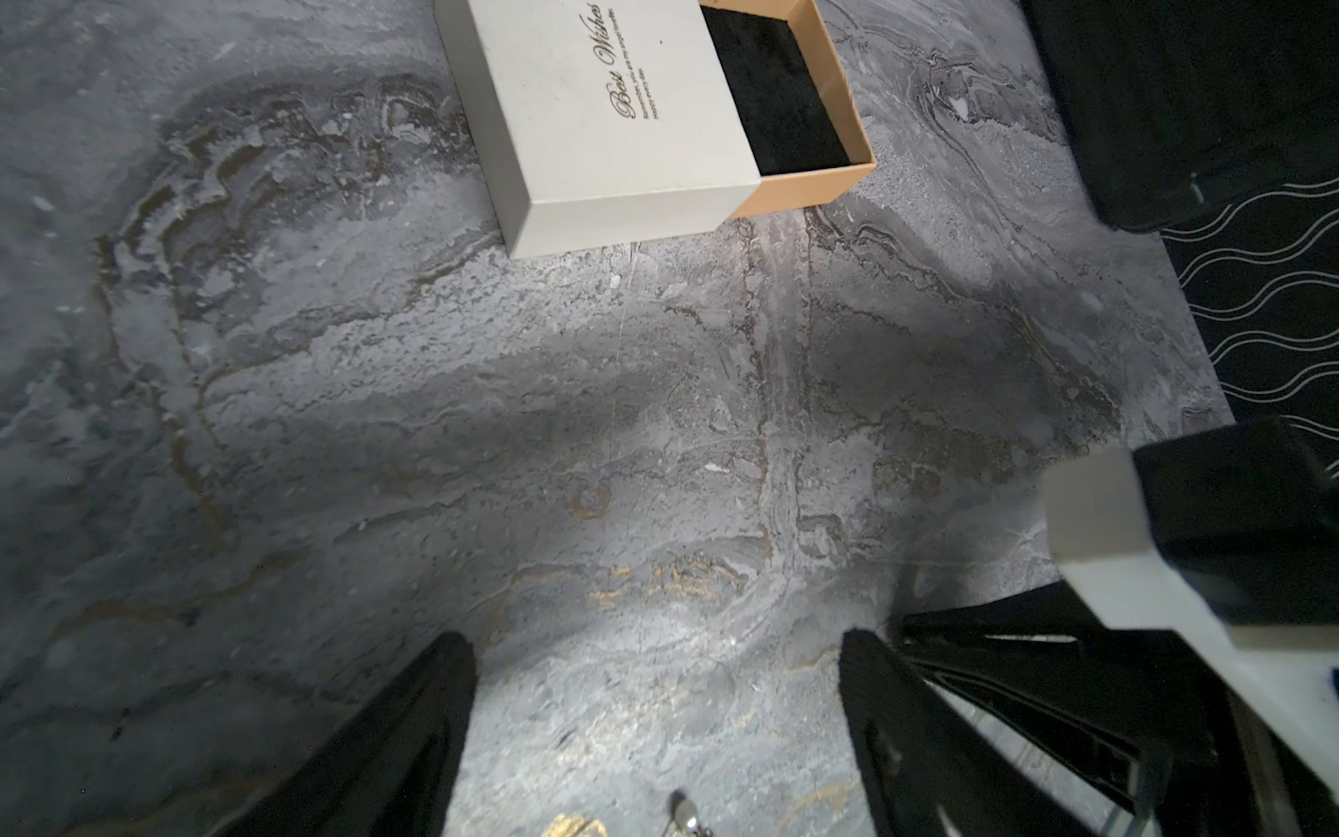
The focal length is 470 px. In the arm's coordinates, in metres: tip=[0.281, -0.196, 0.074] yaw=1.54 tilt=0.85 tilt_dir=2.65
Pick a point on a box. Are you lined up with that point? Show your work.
Box: at (616, 129)
Going straight down, the gripper lands at: (569, 614)
Offset right in the picture ~ -0.003 m
Offset up in the picture ~ 0.142 m
Picture right, in the arm's axes = (cos(yaw), sin(yaw)) = (cos(1.54), sin(1.54)) = (0.031, 1.000)
Picture up, in the arm's axes = (-sin(yaw), cos(yaw)) = (-1.000, 0.031)
Move = offset right * picture right + offset up * picture up = -0.003 * (0.031, 1.000) + 0.142 * (-1.000, 0.031) = (-0.142, 0.001) m
Goal = tip + move = (0.281, -0.196) + (-0.142, 0.001) = (0.139, -0.195) m
Length of the move = sqrt((-0.142)**2 + 0.001**2) = 0.142 m
Lined up (within 0.02 m)? 0.142 >= 0.02, so no
